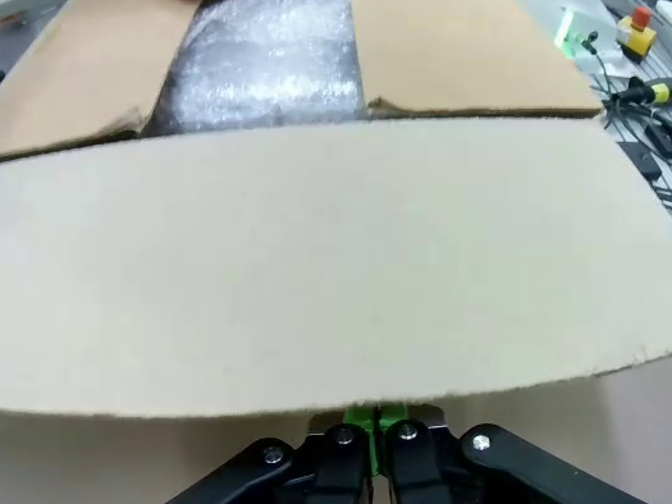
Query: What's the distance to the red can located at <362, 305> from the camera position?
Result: No red can in this image
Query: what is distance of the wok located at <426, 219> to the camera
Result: Wok not found
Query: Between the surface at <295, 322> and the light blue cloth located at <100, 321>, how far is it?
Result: Not visible
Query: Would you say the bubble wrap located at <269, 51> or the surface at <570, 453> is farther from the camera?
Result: The bubble wrap located at <269, 51>
